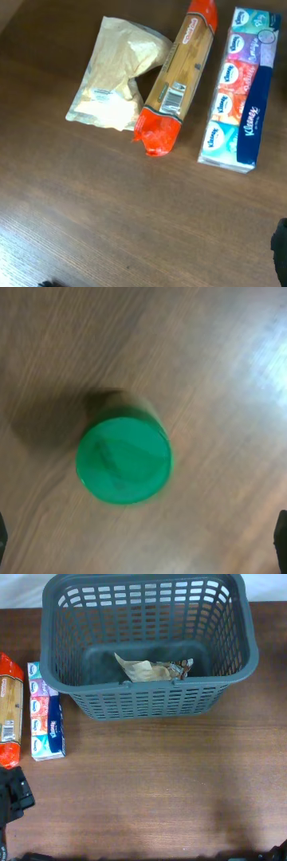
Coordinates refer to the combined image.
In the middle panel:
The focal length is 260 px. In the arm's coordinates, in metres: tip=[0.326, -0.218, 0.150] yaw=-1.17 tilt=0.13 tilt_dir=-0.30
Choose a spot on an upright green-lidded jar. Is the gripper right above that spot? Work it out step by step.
Upright green-lidded jar: pixel (122, 461)
Where the gripper would land: (133, 445)
Error right in the image: about -0.007 m
Error up in the image: about -0.012 m
Image right, in the arm's axes = (cos(yaw), sin(yaw)) = (cos(-1.17), sin(-1.17)) = (0.390, -0.921)
Image up, in the arm's axes = (-sin(yaw), cos(yaw)) = (0.921, 0.390)
Move = error right * image right + error up * image up = -0.007 * (0.390, -0.921) + (-0.012) * (0.921, 0.390) = (-0.014, 0.002) m
New position = tip + move = (0.326, -0.218) + (-0.014, 0.002) = (0.312, -0.216) m
Length of the move = sqrt((-0.014)^2 + 0.002^2) = 0.014 m
Lined up (within 0.02 m)? 0.014 < 0.02, so yes
